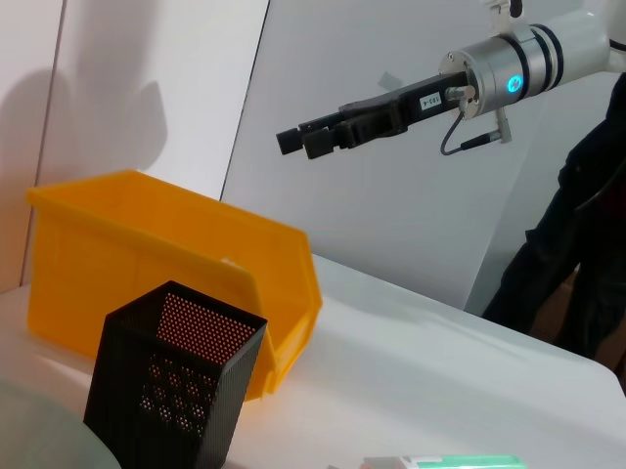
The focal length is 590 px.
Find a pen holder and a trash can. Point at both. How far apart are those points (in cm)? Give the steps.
Pen holder: pixel (177, 382), depth: about 32.6 cm
Trash can: pixel (148, 245), depth: about 42.8 cm
Difference across the image: about 8.5 cm
Depth difference = 42.8 - 32.6 = 10.2 cm
Total distance = sqrt(difference across the image^2 + depth difference^2) = sqrt(8.5^2 + 10.2^2) = 13.3 cm
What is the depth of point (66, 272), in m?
0.458
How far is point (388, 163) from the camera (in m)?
0.852
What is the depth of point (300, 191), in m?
0.892
